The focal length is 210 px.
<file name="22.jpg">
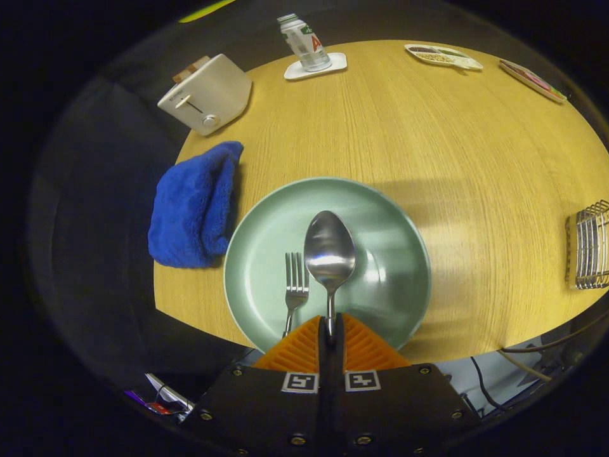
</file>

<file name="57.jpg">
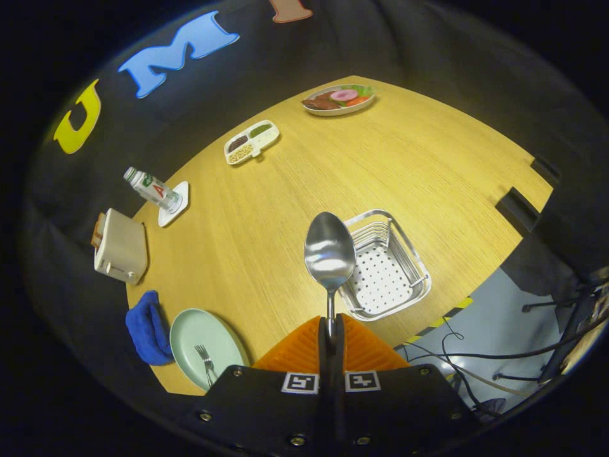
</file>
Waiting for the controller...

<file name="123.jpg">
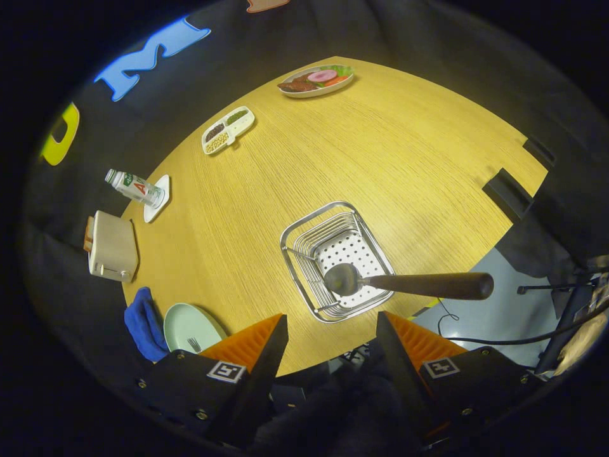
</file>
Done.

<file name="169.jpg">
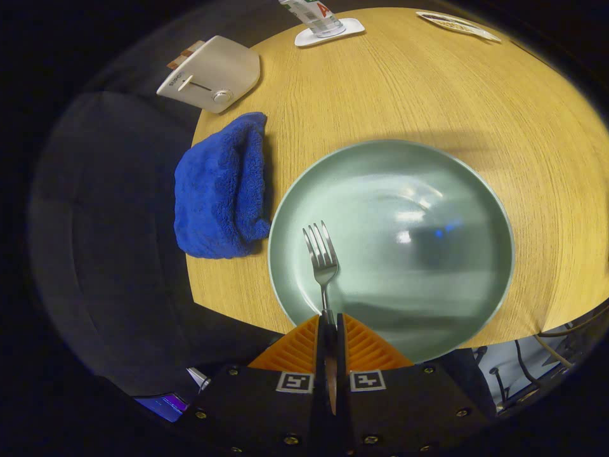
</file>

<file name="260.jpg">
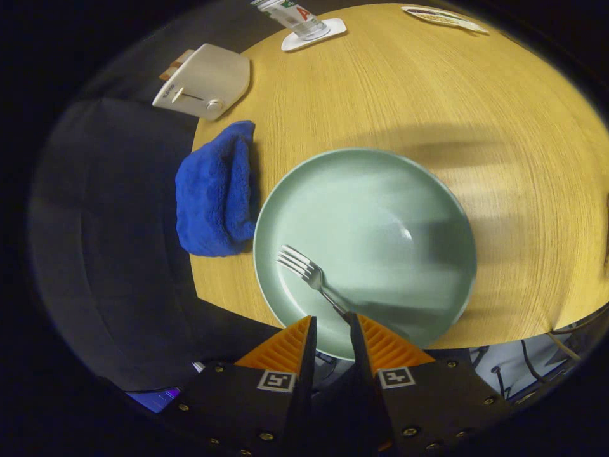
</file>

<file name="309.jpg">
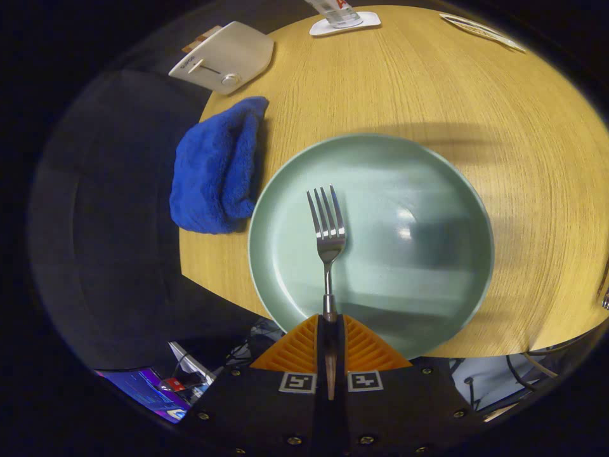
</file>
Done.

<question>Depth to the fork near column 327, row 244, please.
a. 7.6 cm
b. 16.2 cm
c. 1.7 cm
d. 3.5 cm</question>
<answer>b.</answer>
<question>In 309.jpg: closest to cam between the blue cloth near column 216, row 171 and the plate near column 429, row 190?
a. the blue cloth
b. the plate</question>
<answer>b.</answer>
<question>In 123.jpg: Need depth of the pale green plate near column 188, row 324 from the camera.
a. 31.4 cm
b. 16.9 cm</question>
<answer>a.</answer>
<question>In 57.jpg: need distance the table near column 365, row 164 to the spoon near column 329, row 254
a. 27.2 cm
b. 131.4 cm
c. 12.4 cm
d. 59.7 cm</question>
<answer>a.</answer>
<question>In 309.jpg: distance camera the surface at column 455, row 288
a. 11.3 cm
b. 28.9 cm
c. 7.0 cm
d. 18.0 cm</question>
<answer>a.</answer>
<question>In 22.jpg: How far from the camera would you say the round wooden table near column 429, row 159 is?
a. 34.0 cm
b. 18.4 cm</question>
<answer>b.</answer>
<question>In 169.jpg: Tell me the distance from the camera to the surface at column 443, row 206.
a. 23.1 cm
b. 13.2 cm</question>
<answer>b.</answer>
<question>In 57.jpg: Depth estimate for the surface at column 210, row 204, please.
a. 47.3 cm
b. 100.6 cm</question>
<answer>a.</answer>
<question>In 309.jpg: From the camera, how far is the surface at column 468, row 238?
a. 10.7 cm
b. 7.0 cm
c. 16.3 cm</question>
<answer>a.</answer>
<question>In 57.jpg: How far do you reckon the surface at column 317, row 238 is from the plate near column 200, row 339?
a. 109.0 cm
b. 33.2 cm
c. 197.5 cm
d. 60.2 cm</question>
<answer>b.</answer>
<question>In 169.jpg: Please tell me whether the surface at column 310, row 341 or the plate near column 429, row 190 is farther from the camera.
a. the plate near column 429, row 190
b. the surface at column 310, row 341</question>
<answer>a.</answer>
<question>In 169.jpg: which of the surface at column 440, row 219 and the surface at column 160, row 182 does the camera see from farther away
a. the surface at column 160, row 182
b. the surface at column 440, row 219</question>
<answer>a.</answer>
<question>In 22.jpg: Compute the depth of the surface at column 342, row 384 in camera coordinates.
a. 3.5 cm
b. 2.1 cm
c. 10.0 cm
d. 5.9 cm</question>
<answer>d.</answer>
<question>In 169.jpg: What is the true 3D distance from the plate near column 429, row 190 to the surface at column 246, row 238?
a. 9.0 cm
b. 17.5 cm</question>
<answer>b.</answer>
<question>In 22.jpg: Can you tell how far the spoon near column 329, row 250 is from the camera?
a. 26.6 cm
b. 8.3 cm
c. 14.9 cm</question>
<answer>c.</answer>
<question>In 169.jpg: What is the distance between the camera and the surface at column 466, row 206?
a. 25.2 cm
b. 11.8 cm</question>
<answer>b.</answer>
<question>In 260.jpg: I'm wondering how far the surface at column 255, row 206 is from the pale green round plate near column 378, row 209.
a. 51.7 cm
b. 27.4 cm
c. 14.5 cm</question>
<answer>c.</answer>
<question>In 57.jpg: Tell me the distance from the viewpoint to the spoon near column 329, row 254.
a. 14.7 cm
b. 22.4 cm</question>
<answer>a.</answer>
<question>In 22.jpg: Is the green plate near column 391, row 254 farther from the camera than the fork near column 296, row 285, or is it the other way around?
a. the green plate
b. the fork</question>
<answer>b.</answer>
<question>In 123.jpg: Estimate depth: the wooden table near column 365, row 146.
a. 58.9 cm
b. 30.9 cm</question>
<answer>b.</answer>
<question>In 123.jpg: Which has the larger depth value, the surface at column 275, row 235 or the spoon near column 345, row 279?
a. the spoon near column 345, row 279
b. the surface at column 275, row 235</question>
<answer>b.</answer>
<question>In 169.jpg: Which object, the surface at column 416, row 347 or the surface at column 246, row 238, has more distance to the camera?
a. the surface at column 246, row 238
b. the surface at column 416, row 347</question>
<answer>a.</answer>
